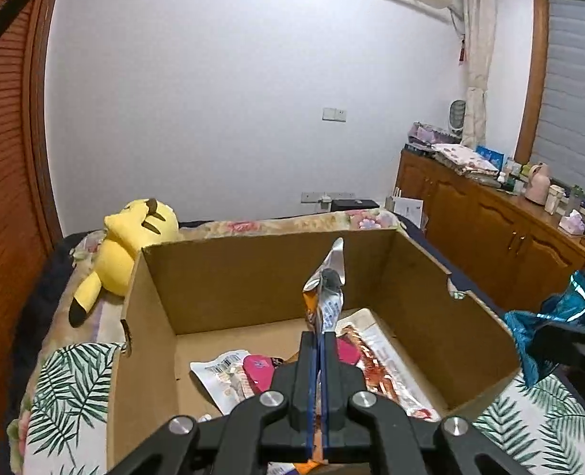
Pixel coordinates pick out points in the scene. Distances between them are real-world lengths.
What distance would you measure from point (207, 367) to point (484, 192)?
63.57 inches

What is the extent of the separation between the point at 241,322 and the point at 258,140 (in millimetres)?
1637

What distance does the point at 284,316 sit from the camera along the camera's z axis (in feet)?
1.191

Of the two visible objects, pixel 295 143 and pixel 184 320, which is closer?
pixel 184 320

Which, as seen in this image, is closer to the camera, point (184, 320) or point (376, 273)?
point (184, 320)

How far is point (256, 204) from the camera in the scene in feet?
6.626

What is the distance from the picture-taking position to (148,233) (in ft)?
2.605

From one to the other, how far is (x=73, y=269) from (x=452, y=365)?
3.418 ft

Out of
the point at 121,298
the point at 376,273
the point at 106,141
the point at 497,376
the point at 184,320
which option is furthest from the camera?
the point at 106,141

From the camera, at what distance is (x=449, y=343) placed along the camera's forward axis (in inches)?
10.22

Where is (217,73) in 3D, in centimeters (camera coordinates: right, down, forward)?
(-47.1, -99.1, 152.6)

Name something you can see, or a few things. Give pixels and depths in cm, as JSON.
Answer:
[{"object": "open cardboard box", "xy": [272, 279], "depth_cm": 33.3}, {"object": "wooden cabinet", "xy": [491, 231], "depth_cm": 131.8}, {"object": "yellow plush toy", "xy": [129, 245], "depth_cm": 70.1}]

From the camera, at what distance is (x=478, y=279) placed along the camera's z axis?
56.09 inches

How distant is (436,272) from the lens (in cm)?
28.6

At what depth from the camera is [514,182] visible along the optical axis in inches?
53.81

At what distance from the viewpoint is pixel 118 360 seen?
0.153 meters

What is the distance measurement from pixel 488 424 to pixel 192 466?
0.329m

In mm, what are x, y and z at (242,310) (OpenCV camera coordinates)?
(-61, 86, 340)
